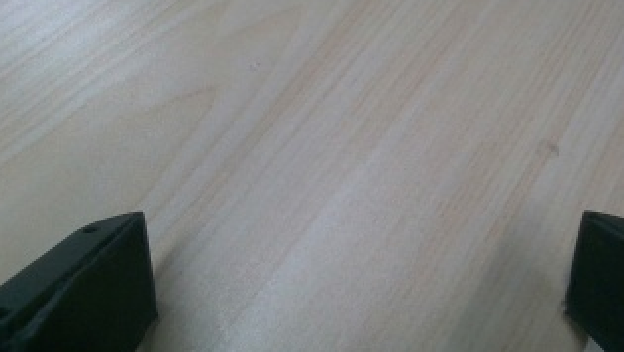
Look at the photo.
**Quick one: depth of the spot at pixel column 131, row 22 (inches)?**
5.5

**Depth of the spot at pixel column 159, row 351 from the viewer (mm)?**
90

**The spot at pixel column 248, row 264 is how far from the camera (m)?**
0.100

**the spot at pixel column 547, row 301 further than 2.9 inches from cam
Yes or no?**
Yes.

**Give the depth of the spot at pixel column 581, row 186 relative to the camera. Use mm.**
110

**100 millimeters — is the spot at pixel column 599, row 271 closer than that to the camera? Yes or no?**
Yes.

